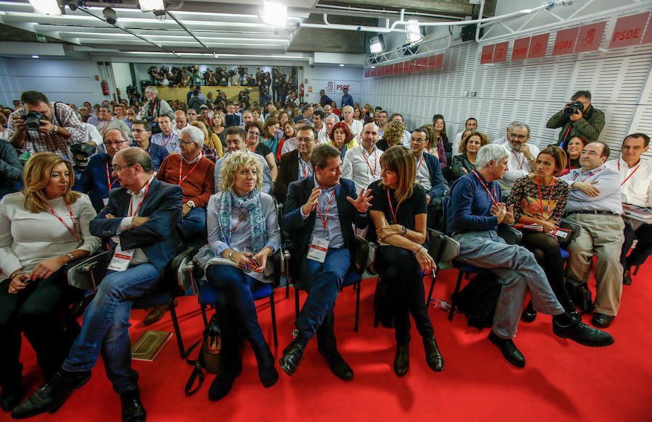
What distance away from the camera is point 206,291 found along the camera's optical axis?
184 cm

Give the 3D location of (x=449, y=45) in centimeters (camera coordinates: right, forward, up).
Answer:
(296, 674, 398)

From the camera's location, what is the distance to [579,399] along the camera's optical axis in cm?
178

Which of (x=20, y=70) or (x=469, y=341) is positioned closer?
(x=469, y=341)

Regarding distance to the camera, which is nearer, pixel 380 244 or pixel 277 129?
pixel 380 244

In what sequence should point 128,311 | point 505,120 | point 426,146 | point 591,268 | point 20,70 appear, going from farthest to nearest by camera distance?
point 20,70 → point 505,120 → point 426,146 → point 591,268 → point 128,311

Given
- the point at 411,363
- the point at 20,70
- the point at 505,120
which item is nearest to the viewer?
the point at 411,363

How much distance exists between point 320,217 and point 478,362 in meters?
1.56

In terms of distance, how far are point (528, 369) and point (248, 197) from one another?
7.67 ft

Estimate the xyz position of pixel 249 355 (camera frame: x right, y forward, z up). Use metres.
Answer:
(-0.56, 2.07, -1.07)

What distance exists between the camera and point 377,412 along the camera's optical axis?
1.68 m

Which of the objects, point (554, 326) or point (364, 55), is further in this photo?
point (364, 55)

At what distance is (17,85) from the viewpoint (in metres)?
11.7

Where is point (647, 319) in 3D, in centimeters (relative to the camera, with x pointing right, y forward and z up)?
(283, 248, -96)

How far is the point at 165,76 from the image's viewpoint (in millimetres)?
13445

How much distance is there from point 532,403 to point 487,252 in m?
0.96

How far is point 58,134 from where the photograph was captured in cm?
311

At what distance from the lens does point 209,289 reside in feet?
6.07

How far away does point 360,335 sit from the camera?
227 cm

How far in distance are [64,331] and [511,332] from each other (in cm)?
312

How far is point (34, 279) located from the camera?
68.8 inches

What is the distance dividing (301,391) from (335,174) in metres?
1.45

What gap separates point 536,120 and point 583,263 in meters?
3.44
